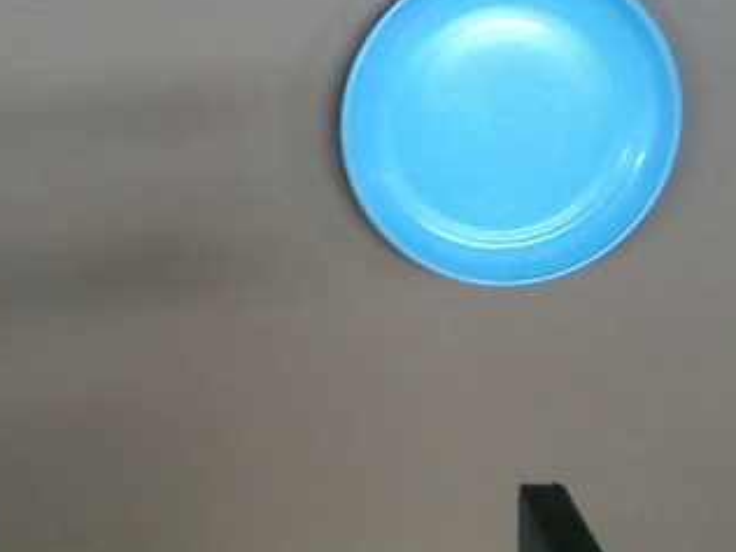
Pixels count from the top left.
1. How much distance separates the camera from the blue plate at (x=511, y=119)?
54.4 cm.
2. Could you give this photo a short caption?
Plate on a plain surface
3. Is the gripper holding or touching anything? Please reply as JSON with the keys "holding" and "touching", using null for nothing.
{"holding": null, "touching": null}
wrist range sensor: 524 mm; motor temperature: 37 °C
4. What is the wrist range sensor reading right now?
The wrist range sensor reads 524 mm.
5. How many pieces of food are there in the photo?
None
